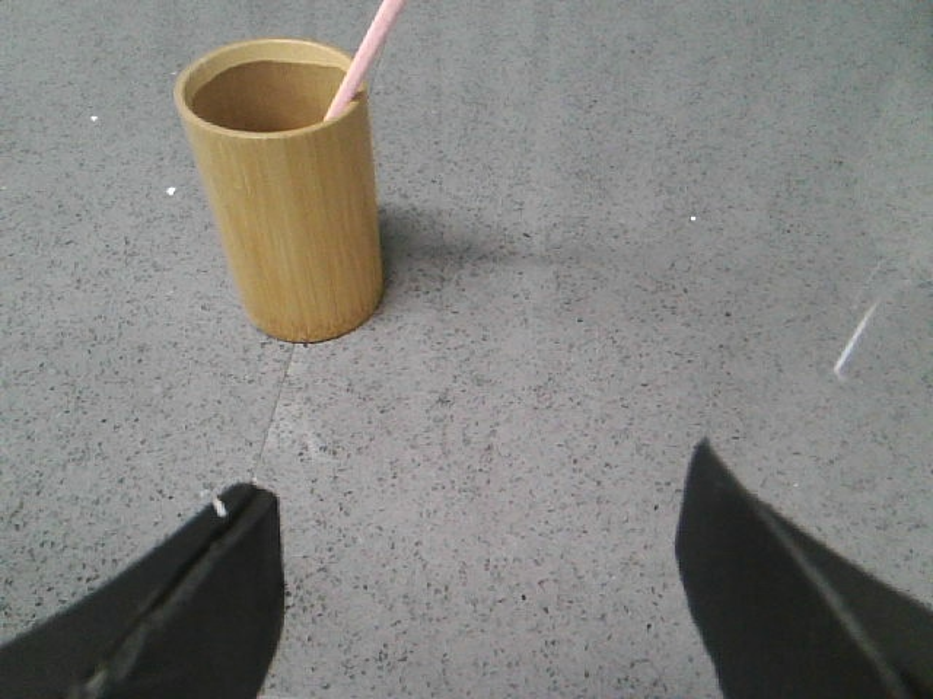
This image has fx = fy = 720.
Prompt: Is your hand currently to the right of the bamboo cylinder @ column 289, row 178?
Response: yes

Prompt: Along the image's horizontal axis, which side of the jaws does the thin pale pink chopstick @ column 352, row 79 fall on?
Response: left

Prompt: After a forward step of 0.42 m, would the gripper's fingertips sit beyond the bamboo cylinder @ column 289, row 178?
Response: yes

